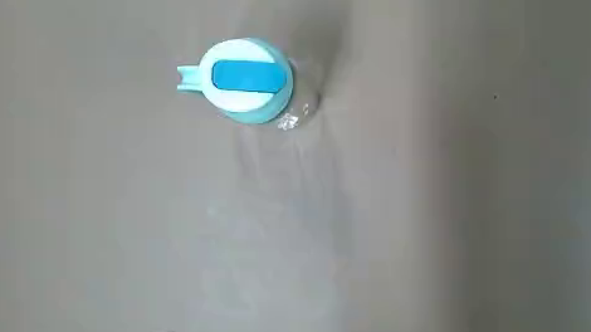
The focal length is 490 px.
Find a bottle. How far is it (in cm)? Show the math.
Location: (245, 77)
Edges: (234, 118), (266, 43)
Span in the image = √((266 - 234)² + (118 - 43)²) = 82 px
Actual span ≈ 6.1 cm
Distance = focal length × actual span / span in the image = 490 × 6.1 / 82 = 36.5 cm
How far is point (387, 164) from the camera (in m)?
0.557
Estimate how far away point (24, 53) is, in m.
0.550
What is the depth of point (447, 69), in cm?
54.5
